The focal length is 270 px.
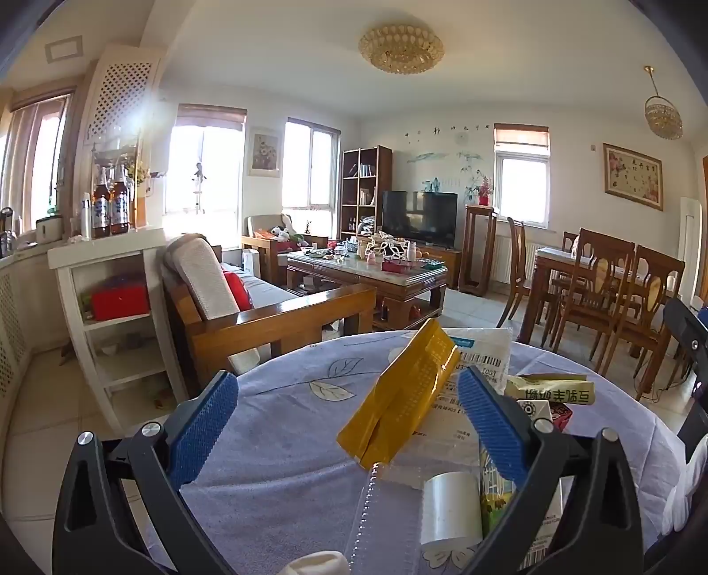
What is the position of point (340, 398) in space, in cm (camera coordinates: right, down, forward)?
(-0.8, 11.0, 27.6)

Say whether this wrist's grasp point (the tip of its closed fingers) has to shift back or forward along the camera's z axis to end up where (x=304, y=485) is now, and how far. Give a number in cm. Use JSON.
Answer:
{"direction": "forward", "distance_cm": 3.7}

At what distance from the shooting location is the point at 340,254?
245.8 centimetres

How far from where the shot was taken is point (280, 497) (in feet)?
0.507

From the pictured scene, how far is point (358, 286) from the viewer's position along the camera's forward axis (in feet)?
4.169

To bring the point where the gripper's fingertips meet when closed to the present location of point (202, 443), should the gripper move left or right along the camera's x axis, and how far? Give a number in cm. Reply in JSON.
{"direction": "left", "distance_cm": 4.9}

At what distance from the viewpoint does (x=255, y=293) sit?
5.531ft

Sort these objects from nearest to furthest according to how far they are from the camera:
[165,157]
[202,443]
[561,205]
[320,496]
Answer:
[202,443], [320,496], [165,157], [561,205]

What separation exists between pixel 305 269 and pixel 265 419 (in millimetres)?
2224

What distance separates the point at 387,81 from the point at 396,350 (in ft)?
11.827

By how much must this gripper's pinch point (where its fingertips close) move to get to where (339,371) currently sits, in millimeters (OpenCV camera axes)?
(-10, 58, 193)

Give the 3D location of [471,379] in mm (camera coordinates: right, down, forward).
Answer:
(49, 33, 97)

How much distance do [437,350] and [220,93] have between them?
3833 millimetres

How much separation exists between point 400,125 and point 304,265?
3032 mm

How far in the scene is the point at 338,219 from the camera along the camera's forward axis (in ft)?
14.756

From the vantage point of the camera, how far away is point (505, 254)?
9.760 feet

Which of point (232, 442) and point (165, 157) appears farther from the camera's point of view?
point (165, 157)

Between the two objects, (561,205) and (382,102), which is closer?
(561,205)

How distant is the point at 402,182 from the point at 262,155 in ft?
7.038

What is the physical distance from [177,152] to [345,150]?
9.095 feet

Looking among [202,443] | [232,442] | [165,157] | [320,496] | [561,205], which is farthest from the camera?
[561,205]

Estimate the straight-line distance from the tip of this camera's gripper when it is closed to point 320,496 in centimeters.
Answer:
11.8

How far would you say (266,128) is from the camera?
310.3 centimetres

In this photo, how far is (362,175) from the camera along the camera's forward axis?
13.322ft

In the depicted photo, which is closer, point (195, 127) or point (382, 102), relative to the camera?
point (195, 127)

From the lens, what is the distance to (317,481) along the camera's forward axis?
0.173 meters

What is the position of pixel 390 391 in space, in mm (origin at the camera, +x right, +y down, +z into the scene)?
(32, 72, 193)
